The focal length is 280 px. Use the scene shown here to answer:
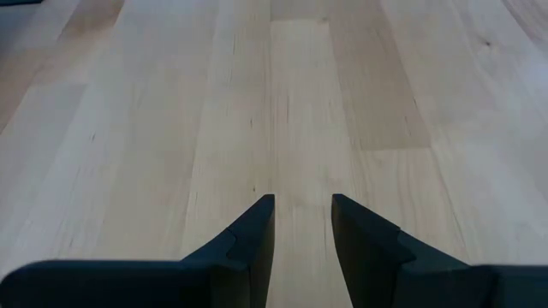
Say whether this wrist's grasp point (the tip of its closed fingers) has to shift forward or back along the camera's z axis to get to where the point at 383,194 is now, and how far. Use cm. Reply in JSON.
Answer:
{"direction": "forward", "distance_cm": 4.0}

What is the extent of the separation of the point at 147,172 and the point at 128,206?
22mm

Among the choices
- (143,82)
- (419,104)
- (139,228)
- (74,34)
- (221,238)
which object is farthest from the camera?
(74,34)

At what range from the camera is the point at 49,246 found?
0.148m

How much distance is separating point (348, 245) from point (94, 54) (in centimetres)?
24.8

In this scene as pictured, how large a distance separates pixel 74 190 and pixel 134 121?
0.181 feet

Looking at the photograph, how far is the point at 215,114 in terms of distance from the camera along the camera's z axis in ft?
0.607

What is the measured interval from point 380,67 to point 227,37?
0.122m

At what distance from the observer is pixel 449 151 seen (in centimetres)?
15.9

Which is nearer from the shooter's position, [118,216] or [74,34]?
[118,216]

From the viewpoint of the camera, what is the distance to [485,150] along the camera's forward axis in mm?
158

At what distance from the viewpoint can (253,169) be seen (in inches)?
6.39

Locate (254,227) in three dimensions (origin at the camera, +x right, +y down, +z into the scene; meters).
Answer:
(-0.006, 0.019, 0.076)

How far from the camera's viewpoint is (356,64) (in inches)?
7.82

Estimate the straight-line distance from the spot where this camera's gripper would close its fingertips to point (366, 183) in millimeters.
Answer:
59

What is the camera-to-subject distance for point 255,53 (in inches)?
8.35

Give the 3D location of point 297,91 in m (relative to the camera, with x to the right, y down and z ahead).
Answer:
(0.014, -0.044, 0.190)

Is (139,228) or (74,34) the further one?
(74,34)

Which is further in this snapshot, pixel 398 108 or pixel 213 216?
pixel 398 108

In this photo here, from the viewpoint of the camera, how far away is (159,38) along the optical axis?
23.0 centimetres

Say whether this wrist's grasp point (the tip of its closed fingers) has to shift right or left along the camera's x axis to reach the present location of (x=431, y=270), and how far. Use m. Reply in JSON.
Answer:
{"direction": "right", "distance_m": 0.018}

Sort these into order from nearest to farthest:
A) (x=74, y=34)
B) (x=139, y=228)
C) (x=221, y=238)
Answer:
1. (x=221, y=238)
2. (x=139, y=228)
3. (x=74, y=34)

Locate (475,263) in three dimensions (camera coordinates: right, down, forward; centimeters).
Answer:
(9.5, 5.1, 13.1)

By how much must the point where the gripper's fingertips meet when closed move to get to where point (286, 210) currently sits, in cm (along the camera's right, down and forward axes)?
(-0.5, 1.0, 3.9)

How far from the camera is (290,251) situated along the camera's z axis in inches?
5.43

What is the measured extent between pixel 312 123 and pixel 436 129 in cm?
7.4

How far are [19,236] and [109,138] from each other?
7.1 centimetres
